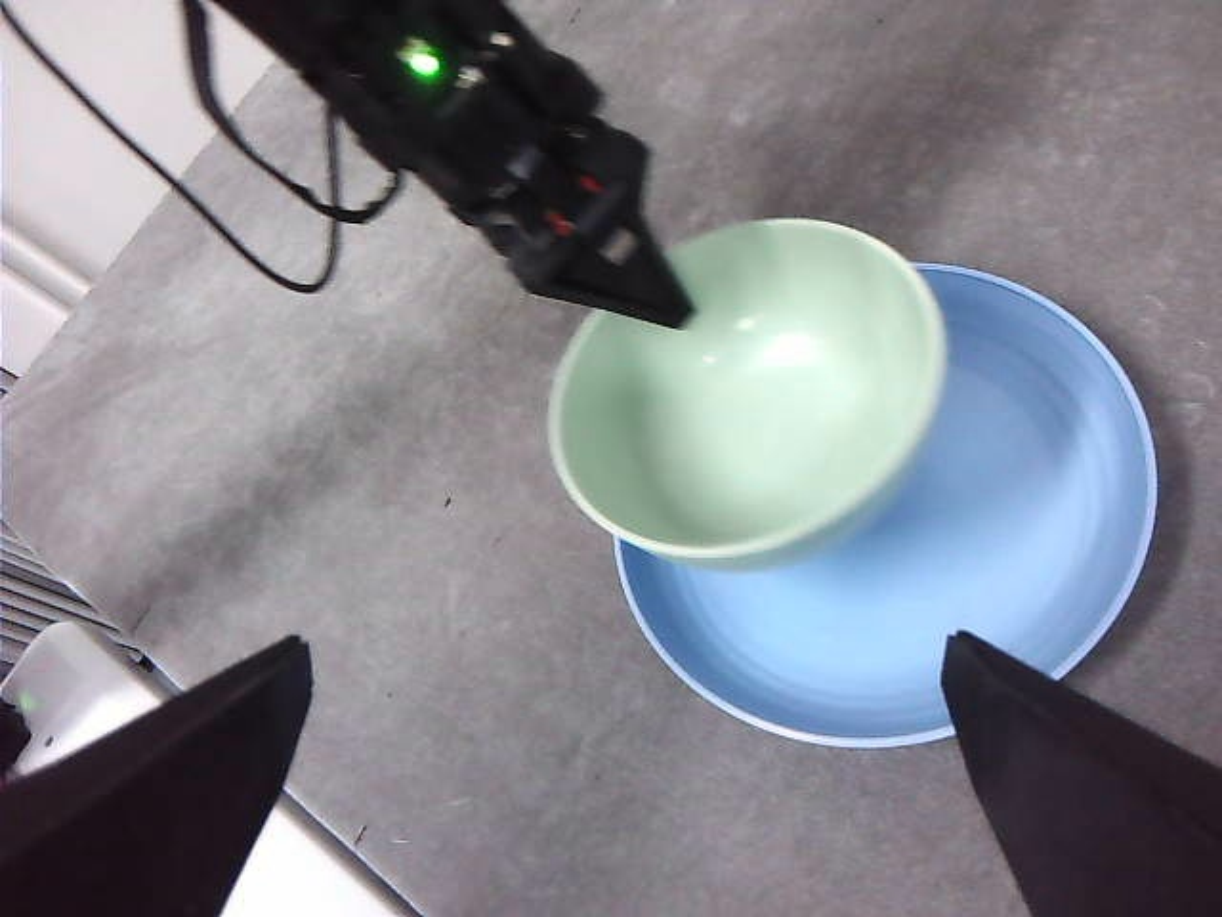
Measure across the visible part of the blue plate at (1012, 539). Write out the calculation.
Physical size ≈ 18.3 cm
Edges: (729, 711), (1112, 360)
Apparent size = √((1112 − 729)² + (711 − 360)²) = 520 px
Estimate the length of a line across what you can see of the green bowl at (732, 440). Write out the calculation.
Physical size ≈ 13.6 cm
Edges: (597, 522), (914, 267)
Apparent size = √((914 − 597)² + (522 − 267)²) = 407 px
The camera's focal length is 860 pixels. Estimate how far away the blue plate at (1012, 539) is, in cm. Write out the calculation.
Depth = focal length × physical size / apparent size = 860 × 18.3 / 520 = 30.3 cm
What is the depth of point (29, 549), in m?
0.575
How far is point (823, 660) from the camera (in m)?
0.318
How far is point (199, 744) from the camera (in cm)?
9.6
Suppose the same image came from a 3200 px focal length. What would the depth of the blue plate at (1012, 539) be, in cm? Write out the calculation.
Depth = focal length × physical size / apparent size = 3200 × 18.3 / 520 = 112.6 cm
